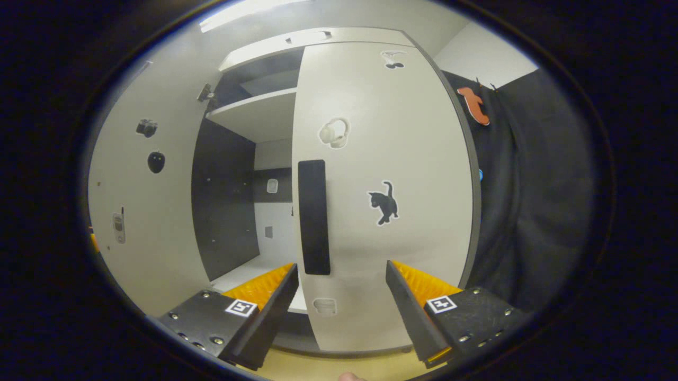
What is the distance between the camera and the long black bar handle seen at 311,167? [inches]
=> It's 6.9 inches away.
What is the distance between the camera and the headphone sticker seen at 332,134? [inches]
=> It's 8.2 inches away.
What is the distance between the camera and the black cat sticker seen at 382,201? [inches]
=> It's 7.9 inches away.
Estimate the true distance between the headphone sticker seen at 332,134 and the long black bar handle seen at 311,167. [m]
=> Straight line: 0.070 meters.
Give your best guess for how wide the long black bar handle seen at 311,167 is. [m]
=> Best guess: 0.030 meters.
